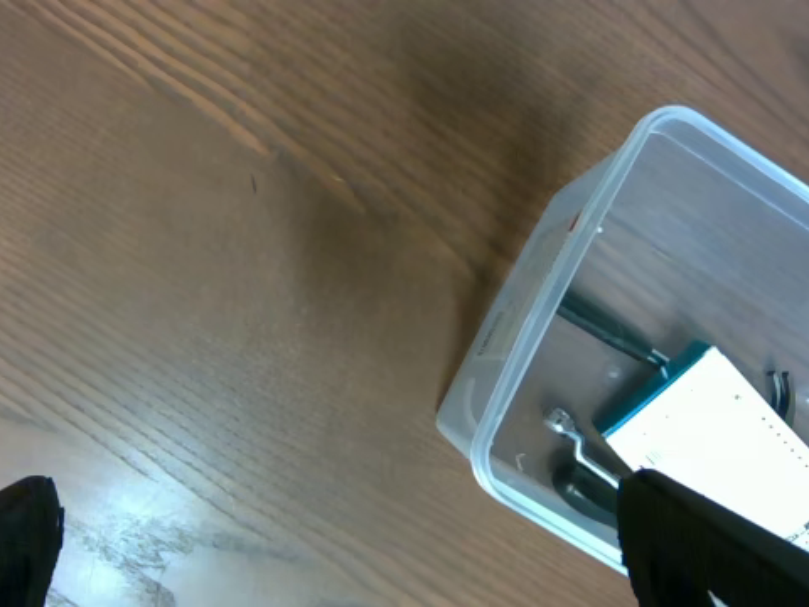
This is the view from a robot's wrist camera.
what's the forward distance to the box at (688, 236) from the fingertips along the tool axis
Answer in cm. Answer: 25.6 cm.
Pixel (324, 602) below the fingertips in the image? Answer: Yes.
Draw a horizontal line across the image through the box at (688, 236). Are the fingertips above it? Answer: No.
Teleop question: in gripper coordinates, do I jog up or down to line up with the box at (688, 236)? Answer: Down.
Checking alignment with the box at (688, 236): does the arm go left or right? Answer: Right.
